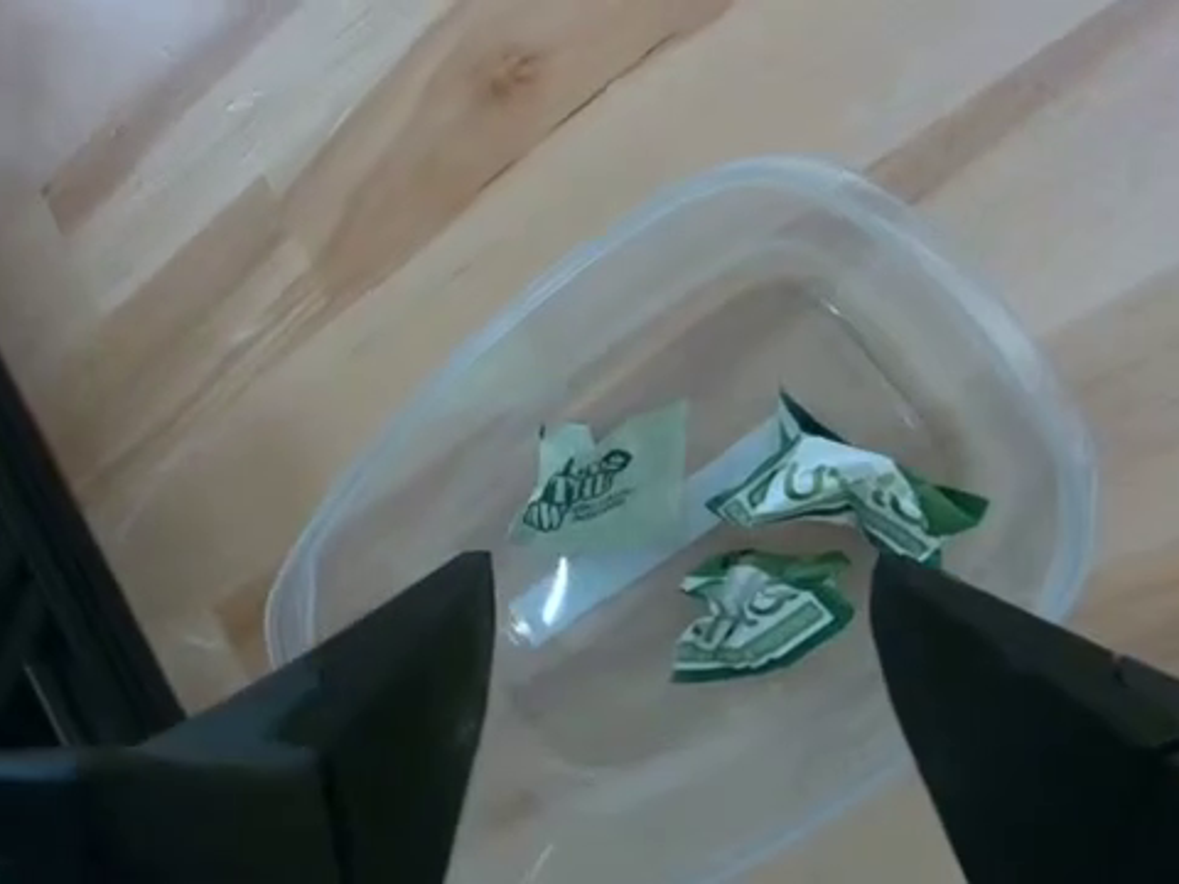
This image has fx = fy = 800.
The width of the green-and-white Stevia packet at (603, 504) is 3.7 cm.
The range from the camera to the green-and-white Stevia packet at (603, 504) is 18.4 cm.
